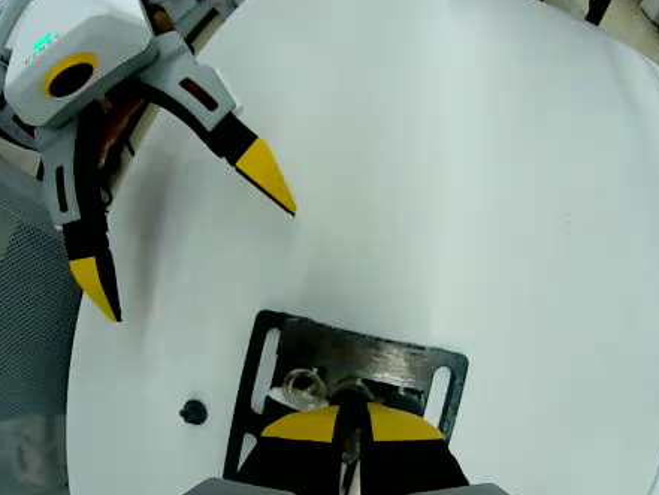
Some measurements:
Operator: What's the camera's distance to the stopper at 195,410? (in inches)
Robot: 7.1
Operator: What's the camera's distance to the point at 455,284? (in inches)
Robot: 7.6
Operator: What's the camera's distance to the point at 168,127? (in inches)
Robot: 10.4
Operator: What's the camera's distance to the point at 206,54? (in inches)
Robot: 11.6
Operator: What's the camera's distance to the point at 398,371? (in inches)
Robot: 5.5
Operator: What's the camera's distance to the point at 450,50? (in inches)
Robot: 10.1
